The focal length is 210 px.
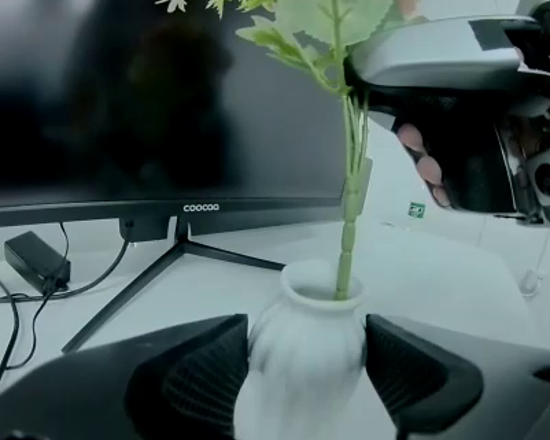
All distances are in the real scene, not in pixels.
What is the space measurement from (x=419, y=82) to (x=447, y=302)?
0.354m

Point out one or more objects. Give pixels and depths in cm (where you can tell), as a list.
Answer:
- vase (307, 332): 7.0 cm
- flower stem (349, 213)

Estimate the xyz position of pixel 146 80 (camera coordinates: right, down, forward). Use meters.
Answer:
(-0.123, -0.127, 0.159)

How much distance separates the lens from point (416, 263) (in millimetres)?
405

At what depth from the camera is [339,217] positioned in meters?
0.715

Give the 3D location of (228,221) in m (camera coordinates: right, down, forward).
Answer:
(-0.096, 0.003, 0.426)

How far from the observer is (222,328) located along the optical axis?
0.248 feet

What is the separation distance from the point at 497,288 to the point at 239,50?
0.646m

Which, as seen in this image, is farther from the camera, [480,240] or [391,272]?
[480,240]

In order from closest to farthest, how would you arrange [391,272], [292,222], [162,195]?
[162,195], [391,272], [292,222]

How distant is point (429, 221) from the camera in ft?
2.479

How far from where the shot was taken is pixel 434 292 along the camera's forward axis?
0.938 feet

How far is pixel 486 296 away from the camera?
0.264 metres

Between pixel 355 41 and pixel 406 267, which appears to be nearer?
pixel 355 41

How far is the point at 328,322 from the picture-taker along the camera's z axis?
71 millimetres

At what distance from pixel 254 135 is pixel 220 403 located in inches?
10.26

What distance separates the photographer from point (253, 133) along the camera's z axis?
253 mm

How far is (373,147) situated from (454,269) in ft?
2.086
